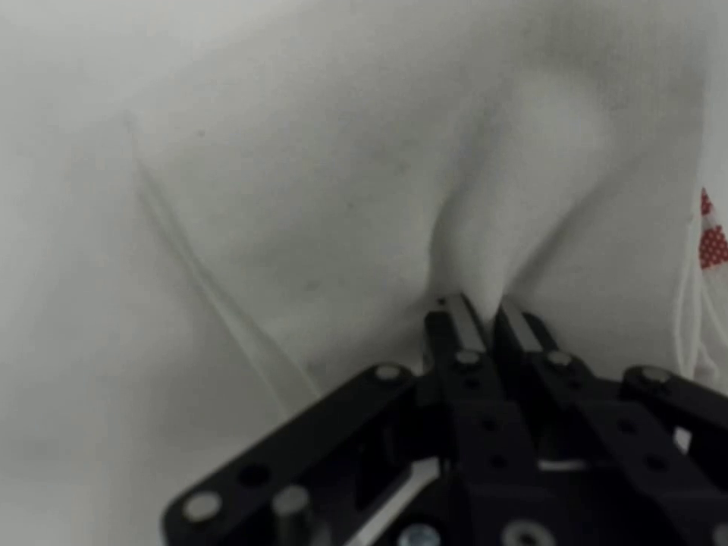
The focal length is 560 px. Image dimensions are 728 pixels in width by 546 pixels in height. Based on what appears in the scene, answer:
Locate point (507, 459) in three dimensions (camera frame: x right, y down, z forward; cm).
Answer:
(2.4, 3.1, 9.0)

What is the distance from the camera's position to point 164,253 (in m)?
0.176

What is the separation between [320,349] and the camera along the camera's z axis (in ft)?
0.564

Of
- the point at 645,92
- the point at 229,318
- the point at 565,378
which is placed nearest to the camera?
the point at 565,378

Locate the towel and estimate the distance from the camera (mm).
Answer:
(315, 220), 165 mm

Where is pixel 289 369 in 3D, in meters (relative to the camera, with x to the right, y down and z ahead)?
(-0.023, 0.030, 0.175)

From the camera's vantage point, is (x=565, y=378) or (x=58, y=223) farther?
(x=58, y=223)

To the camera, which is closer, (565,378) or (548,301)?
(565,378)

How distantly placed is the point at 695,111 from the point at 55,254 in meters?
0.190

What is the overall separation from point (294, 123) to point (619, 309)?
0.106 metres

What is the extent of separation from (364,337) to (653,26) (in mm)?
116

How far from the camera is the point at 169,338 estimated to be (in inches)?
7.08

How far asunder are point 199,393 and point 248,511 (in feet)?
0.338

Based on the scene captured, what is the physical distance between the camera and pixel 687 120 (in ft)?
0.484

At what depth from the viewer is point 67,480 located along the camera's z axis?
187 millimetres

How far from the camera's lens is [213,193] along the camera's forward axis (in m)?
0.165

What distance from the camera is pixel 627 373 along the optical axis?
0.122 meters

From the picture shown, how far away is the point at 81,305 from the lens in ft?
0.585
